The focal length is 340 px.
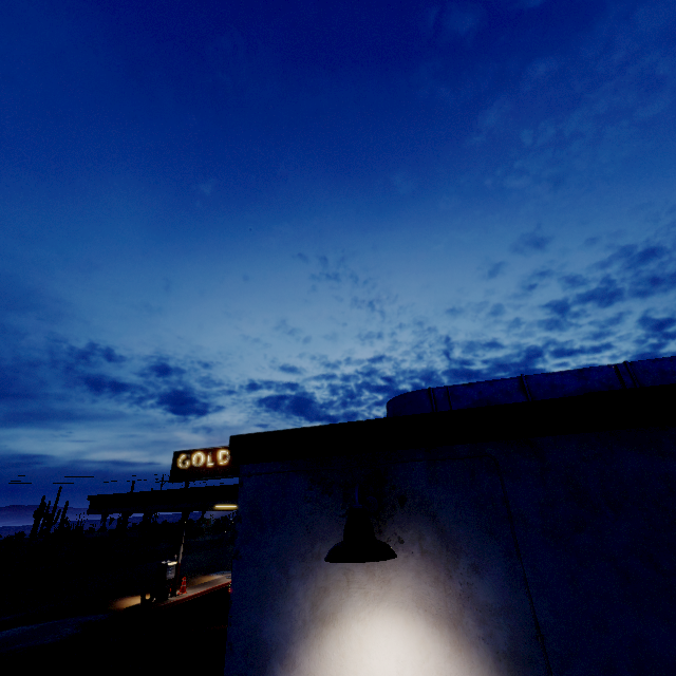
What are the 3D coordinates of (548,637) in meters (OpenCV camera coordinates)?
(1.32, 1.87, 2.11)

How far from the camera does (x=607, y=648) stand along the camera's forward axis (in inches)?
79.7

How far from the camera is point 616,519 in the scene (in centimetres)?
226

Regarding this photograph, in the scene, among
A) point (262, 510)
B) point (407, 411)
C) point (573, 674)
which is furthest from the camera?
point (407, 411)

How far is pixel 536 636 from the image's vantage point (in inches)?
83.6

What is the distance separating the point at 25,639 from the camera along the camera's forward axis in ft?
39.8

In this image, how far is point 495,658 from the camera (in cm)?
213

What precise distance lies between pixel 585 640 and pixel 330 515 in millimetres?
1764

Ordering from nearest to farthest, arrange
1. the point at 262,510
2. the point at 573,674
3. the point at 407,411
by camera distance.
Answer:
1. the point at 573,674
2. the point at 262,510
3. the point at 407,411

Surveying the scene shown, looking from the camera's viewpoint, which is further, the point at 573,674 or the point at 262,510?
the point at 262,510

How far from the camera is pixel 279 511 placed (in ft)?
9.43

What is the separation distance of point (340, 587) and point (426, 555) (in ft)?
2.25

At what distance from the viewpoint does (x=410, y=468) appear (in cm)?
274

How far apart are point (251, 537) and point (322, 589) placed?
714 mm

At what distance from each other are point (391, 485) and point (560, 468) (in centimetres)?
124

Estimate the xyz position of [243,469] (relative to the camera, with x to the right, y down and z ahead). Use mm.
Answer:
(-872, 1214, 3119)

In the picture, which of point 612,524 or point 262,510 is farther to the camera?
point 262,510

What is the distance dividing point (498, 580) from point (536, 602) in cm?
23

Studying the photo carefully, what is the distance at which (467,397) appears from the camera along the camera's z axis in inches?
150

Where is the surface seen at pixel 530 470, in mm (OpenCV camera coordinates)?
(1431, 984, 2510)

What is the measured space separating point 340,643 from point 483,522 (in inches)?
51.9

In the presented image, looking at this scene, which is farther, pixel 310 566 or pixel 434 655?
pixel 310 566

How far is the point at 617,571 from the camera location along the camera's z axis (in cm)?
215
